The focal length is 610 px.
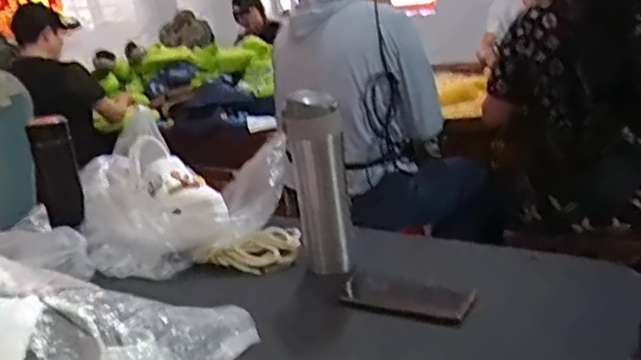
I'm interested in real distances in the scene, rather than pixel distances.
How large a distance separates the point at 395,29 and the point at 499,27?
1.281 meters

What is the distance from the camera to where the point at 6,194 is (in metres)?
1.465

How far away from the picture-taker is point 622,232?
1576mm

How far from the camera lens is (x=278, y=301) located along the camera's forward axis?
2.359ft

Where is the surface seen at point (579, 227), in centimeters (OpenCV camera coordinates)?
(64.0, 11.7, 150.3)

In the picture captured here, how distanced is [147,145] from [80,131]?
147.7 centimetres

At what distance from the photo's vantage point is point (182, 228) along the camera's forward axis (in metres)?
0.822

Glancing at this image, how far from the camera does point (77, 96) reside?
2.158 metres

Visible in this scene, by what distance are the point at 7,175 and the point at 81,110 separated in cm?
82.8

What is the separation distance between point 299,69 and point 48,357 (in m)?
1.149

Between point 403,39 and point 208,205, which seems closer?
point 208,205

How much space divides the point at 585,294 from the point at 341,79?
815 mm

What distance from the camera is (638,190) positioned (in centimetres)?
146.7

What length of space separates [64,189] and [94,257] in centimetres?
17.6

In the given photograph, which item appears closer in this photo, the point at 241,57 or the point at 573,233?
the point at 573,233

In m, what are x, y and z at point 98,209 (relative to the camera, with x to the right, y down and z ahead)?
(-0.336, 0.045, 0.922)

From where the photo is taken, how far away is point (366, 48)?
1.354 metres

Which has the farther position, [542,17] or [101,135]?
[101,135]

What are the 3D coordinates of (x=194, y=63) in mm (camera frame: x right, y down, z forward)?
(-537, -499, 2602)

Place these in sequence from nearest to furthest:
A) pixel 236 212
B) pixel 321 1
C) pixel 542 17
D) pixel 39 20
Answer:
pixel 236 212 → pixel 542 17 → pixel 321 1 → pixel 39 20

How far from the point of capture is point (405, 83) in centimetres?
139.0

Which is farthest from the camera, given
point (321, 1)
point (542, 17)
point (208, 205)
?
point (321, 1)

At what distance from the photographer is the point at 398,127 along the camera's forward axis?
1440 millimetres
